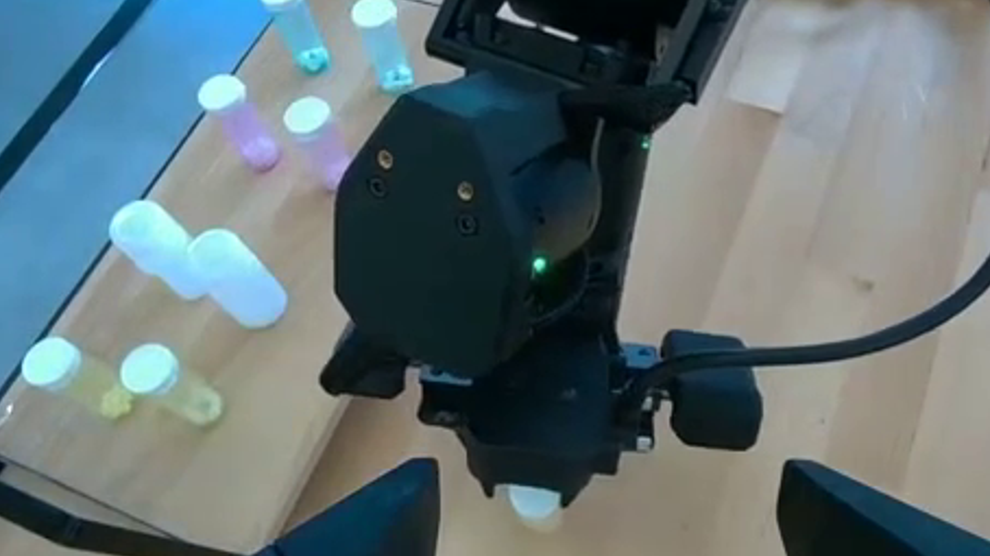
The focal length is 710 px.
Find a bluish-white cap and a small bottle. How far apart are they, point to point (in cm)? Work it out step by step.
Bluish-white cap: at (53, 358), depth: about 36.3 cm
Small bottle: at (155, 380), depth: about 35.4 cm
Gap across the image: about 6.0 cm
Depth gap = 36.3 - 35.4 = 0.9 cm
Straight-line distance = sqrt(gap across the image^2 + depth gap^2) = sqrt(6.0^2 + 0.9^2) = 6.1 cm
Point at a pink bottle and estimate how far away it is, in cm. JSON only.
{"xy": [223, 101], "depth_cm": 41.9}
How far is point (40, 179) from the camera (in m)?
1.655
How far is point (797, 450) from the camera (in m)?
0.423
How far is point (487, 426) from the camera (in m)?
0.256
